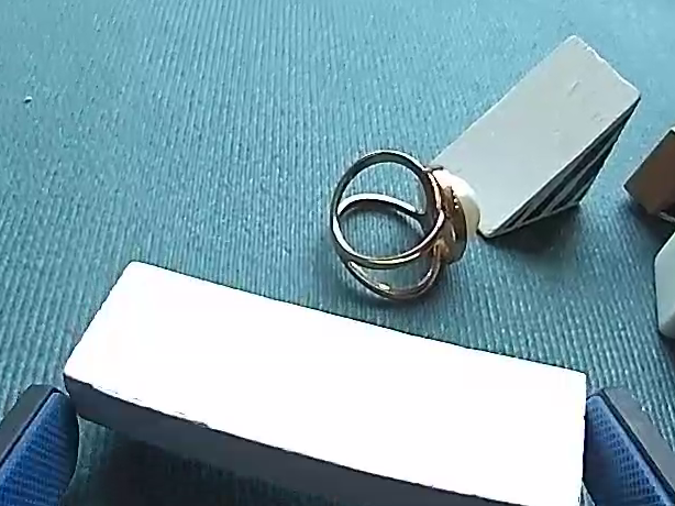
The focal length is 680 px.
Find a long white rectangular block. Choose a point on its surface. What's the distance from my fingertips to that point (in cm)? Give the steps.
Where the fingertips would meet: pixel (322, 377), depth ≈ 13.1 cm
Long white rectangular block: pixel (324, 403), depth ≈ 10.8 cm
Ahead = object depth - fingertip depth = 10.8 - 13.1 = -2.3 cm
Right of the fingertips ≈ 0.0 cm
Down from the fingertips ≈ -0.2 cm
Distance = sqrt(ahead^2 + right^2 + down^2) = sqrt((-2.3)^2 + 0.0^2 + (-0.2)^2) = 2.3 cm
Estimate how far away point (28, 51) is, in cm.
20.3
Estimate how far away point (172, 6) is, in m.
0.234
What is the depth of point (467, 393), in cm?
11.1
